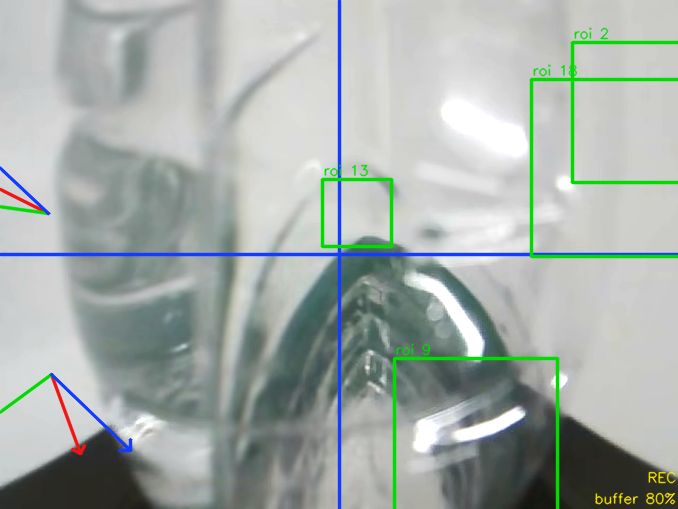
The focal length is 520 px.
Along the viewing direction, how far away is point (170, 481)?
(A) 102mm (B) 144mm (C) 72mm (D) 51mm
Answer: (C) 72mm
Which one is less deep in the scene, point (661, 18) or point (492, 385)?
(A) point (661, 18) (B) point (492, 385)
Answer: (B) point (492, 385)
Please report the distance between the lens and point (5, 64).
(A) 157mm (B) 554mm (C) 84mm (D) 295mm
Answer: (D) 295mm
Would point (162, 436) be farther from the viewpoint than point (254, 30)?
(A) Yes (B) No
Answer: (B) No
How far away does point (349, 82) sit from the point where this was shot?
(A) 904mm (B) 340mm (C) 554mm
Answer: (B) 340mm
